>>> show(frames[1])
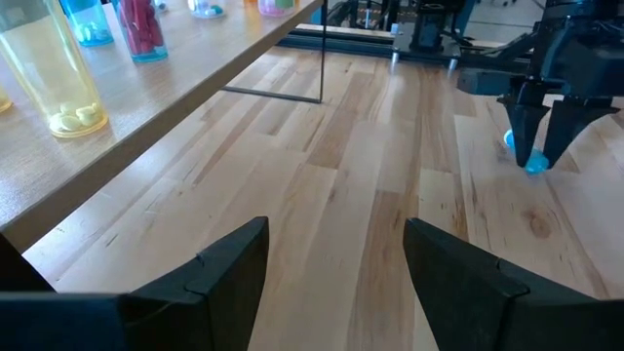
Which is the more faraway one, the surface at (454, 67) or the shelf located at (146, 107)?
surface at (454, 67)
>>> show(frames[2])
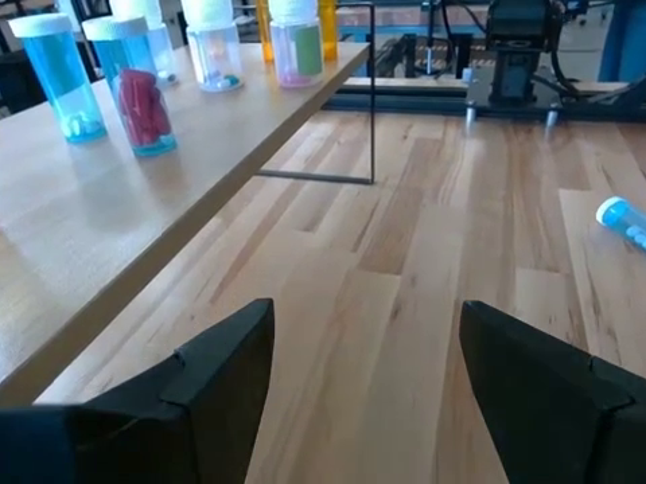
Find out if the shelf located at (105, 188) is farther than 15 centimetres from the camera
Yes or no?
yes
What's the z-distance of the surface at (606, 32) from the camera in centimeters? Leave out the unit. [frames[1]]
26.7
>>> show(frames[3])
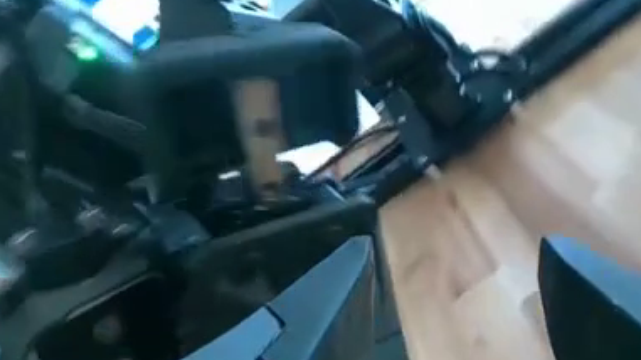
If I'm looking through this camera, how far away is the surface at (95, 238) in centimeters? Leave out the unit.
16.1
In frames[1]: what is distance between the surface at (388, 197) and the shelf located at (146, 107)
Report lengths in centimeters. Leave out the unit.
23.7
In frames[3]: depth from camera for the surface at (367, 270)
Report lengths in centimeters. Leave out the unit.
9.1
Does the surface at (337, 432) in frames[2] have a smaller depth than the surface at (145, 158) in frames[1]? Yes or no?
yes
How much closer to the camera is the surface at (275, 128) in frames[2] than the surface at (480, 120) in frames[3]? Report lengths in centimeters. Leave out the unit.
29.1
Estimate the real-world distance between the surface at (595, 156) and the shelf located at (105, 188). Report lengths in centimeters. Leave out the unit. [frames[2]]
52.2
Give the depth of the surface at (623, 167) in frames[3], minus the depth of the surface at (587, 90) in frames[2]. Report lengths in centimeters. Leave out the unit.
-23.8
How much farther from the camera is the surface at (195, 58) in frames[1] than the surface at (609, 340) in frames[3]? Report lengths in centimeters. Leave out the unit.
13.5
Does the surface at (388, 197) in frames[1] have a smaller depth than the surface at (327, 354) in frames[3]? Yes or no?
no
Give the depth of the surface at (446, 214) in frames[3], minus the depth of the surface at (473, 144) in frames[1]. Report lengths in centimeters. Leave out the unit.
10.2
